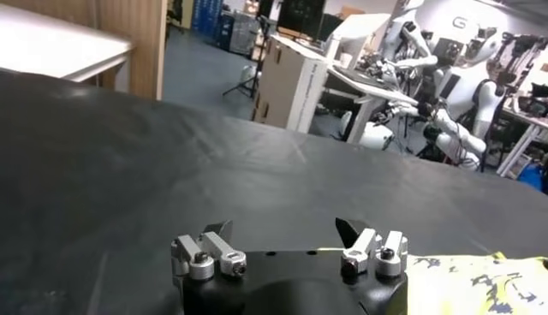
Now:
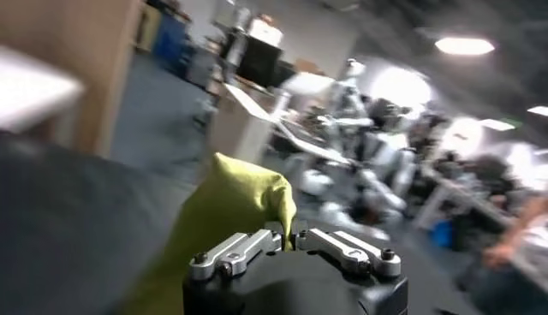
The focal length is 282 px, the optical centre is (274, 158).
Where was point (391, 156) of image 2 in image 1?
[468, 92]
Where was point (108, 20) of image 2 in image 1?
out of view
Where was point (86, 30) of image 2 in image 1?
out of view
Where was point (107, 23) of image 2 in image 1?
out of view
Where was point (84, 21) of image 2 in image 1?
out of view
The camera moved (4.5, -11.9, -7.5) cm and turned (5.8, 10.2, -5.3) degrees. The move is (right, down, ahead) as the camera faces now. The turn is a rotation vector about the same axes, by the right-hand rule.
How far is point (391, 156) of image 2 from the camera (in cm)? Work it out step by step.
Match in image 1: (468, 92)
Lens distortion: small
Corrected for the turn = (468, 92) rotated by (-5.8, -10.2, 5.3) degrees = (403, 140)
Disparity in y = 140 - 156 = -16 px
Pixels from centre = 140 - 158 = -18 px
Depth = (focal length * move down - pixels from centre * move ahead) / disparity = (282 * (-11.9) - (-18) * (-7.5)) / (-16) = (-3355.8 - 135) / (-16) = -3490.8 / (-16) = 218.2 cm
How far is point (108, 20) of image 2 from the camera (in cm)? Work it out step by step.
Match in image 1: out of view, so can't triangulate
Depth by eye ~ 101.8 cm
